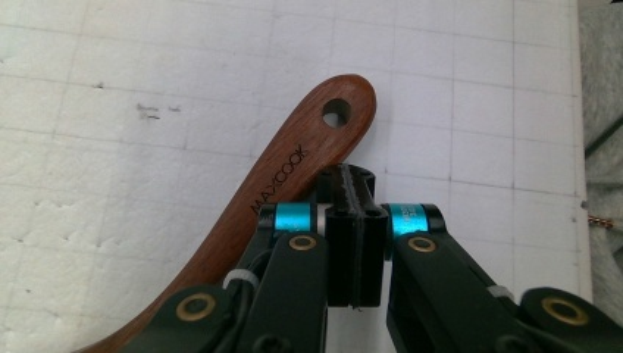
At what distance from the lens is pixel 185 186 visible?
0.366 feet

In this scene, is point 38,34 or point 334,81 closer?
point 334,81

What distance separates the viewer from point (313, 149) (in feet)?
0.303

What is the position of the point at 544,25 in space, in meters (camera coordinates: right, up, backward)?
(0.095, 0.061, -0.129)

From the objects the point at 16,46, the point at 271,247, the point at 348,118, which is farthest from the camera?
the point at 16,46

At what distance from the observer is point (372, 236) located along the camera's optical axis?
7.3 cm

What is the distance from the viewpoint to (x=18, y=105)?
4.49 inches

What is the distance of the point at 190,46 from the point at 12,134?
0.070 meters

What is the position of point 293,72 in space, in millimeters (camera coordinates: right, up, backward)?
(-7, 39, -120)

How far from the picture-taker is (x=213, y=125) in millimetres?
116

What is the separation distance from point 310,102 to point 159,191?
62 mm

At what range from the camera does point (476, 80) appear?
0.123m

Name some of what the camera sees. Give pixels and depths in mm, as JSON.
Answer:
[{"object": "wooden spoon", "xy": [294, 166], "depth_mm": 92}]

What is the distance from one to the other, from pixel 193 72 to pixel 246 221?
0.064 metres

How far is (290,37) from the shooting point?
0.123m

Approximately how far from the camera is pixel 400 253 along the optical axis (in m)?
0.066

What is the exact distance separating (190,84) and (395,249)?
0.094 meters

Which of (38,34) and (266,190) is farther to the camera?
(38,34)
